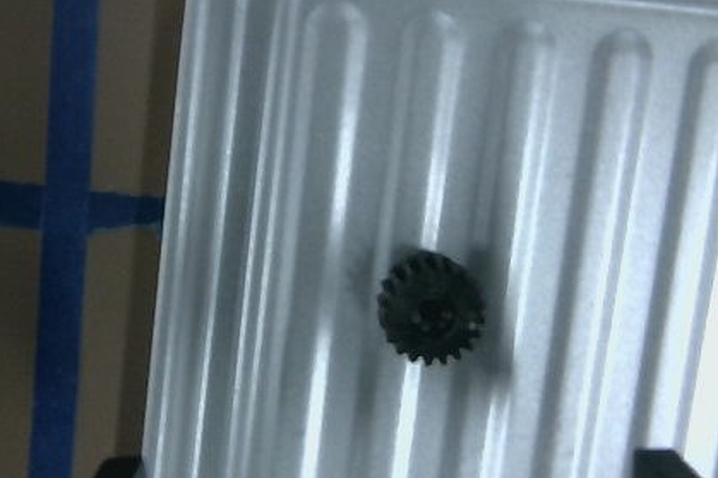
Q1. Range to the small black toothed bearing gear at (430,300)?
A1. 16.2 centimetres.

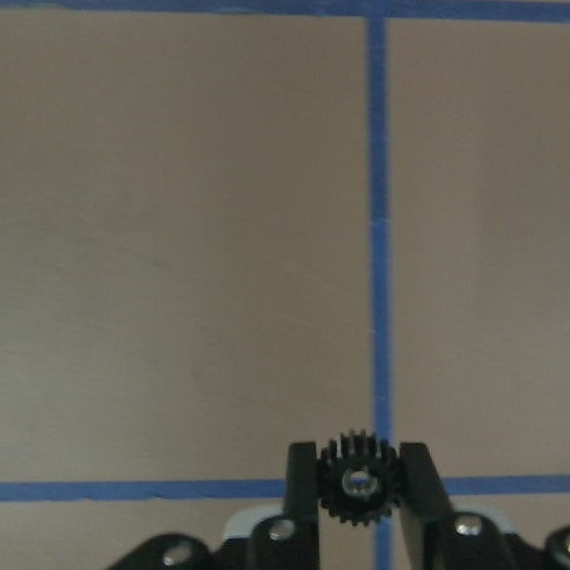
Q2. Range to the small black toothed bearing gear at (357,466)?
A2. 14.0 centimetres.

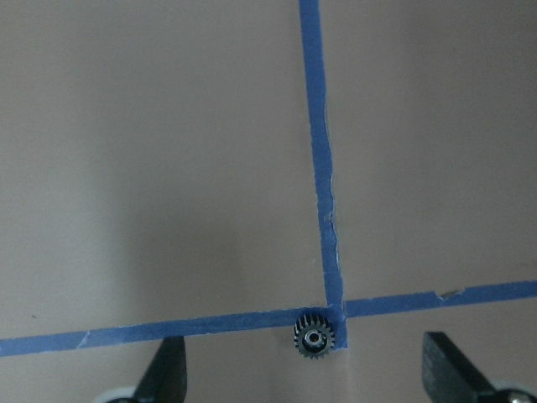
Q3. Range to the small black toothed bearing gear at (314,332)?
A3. 20.6 centimetres.

